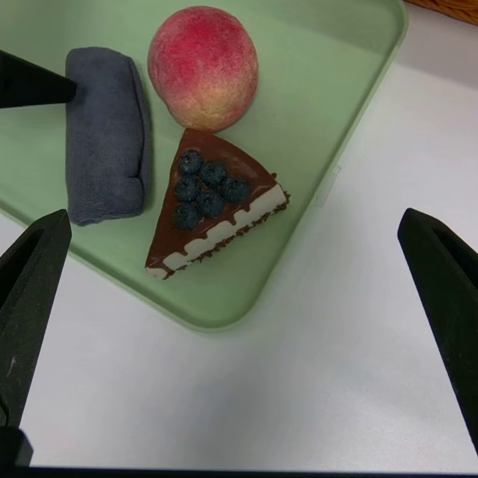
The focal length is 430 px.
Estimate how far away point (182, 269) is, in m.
0.285
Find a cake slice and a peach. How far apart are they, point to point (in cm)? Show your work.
Cake slice: at (226, 194), depth ≈ 24.5 cm
Peach: at (202, 55), depth ≈ 24.7 cm
Gap in the image plane ≈ 8.2 cm
Depth gap = 24.7 - 24.5 = 0.2 cm
Straight-line distance = sqrt(gap in the image plane^2 + depth gap^2) = sqrt(8.2^2 + 0.2^2) = 8.2 cm
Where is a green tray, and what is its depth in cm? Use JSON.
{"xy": [326, 40], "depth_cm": 30.6}
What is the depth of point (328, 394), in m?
0.257
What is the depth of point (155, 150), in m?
0.317
